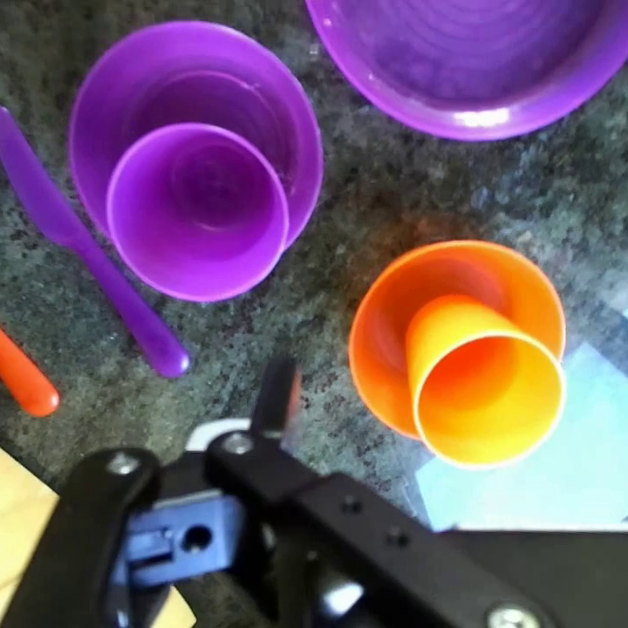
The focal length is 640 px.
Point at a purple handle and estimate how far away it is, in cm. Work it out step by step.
Location: (164, 351)
Opposite edges: (83, 244), (181, 375)
Apparent size = sqrt((181 - 83)^2 + (375 - 244)^2) = 164 px
Physical size ≈ 9.4 cm
Depth = focal length * physical size / apparent size = 640 * 9.4 / 164 = 36.7 cm
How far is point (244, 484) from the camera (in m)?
0.104
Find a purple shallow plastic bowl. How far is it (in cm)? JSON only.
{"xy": [474, 68], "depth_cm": 34.5}
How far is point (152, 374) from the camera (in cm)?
39.2
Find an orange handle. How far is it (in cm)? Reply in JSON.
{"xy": [28, 385], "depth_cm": 38.1}
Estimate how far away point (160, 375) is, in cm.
39.3
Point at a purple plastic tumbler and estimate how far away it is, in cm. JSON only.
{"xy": [199, 221], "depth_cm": 35.4}
